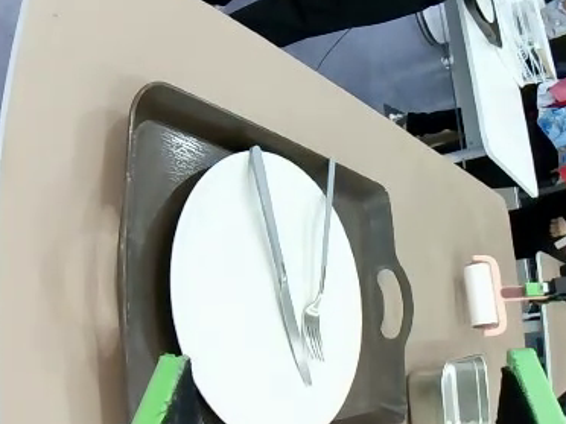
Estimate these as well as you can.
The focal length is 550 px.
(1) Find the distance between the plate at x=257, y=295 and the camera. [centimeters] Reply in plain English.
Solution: The estimated depth of the plate at x=257, y=295 from the camera is 46.2 cm.
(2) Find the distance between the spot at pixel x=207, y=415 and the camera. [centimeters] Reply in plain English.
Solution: The estimated depth of the spot at pixel x=207, y=415 from the camera is 40.7 cm.
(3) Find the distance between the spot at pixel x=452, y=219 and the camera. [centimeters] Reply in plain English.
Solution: The estimated depth of the spot at pixel x=452, y=219 from the camera is 91.6 cm.
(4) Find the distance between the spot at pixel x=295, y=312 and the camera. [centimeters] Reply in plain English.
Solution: The estimated depth of the spot at pixel x=295, y=312 from the camera is 50.0 cm.
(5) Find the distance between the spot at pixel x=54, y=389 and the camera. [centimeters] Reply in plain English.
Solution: The estimated depth of the spot at pixel x=54, y=389 from the camera is 31.4 cm.
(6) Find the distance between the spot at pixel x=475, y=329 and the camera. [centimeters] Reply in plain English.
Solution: The estimated depth of the spot at pixel x=475, y=329 from the camera is 91.6 cm.
